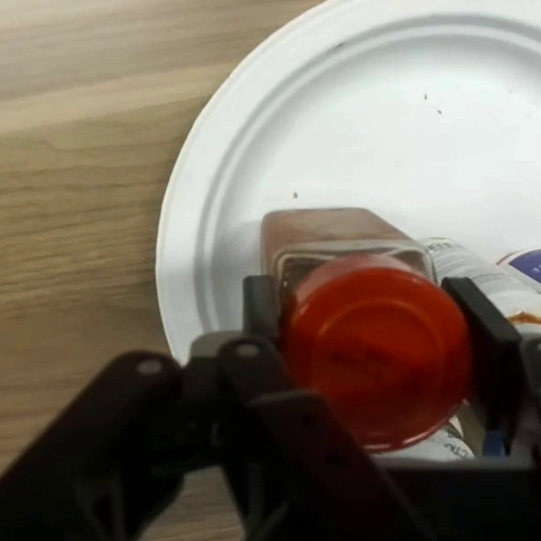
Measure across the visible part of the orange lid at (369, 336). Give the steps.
True span ≈ 4.5 cm
Opposite edges: (306, 277), (451, 414)
Span in pixels = √((451 − 306)² + (414 − 277)²) = 199 px
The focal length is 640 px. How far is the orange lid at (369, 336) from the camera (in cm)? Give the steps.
Depth = focal length × true span / span in pixels = 640 × 4.5 / 199 = 14.5 cm
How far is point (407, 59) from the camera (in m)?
0.247
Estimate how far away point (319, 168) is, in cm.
25.8
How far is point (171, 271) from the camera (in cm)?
24.8
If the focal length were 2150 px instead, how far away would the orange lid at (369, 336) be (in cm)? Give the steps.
Depth = focal length × true span / span in pixels = 2150 × 4.5 / 199 = 48.6 cm
